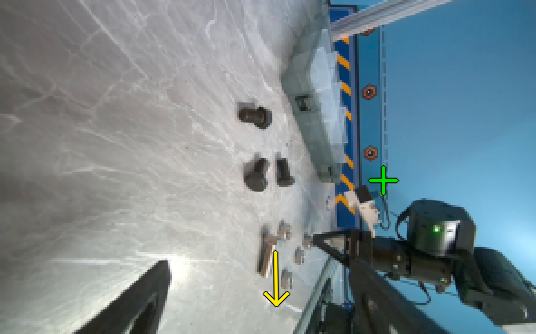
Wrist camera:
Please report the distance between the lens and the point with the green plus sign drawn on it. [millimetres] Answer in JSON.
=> {"answer_mm": 654}
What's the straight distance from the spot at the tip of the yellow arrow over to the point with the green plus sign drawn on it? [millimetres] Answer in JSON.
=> {"answer_mm": 559}
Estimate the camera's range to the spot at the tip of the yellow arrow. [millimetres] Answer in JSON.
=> {"answer_mm": 295}
